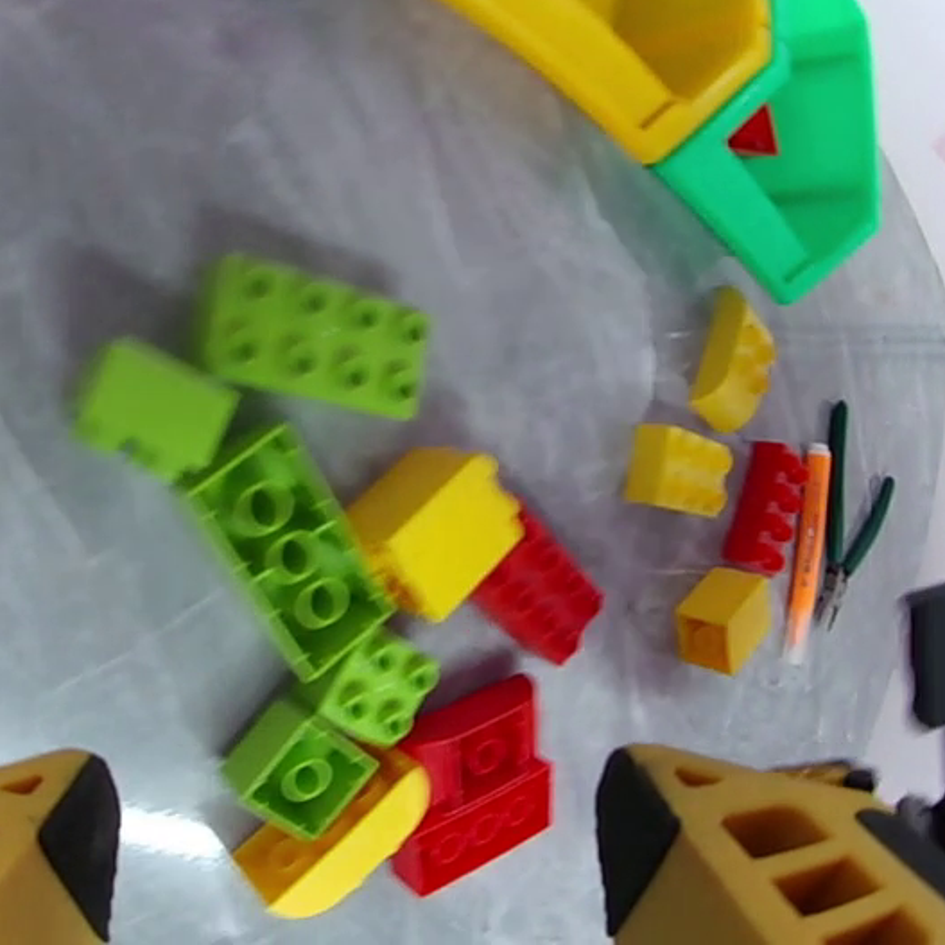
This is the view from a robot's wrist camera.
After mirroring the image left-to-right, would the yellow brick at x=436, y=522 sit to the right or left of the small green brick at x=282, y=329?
left
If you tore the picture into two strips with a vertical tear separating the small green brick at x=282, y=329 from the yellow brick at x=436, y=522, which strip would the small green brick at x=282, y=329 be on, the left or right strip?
left
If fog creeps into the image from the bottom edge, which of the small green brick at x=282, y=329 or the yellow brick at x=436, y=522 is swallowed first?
the yellow brick
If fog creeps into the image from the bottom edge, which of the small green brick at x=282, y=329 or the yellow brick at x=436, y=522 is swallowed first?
the yellow brick
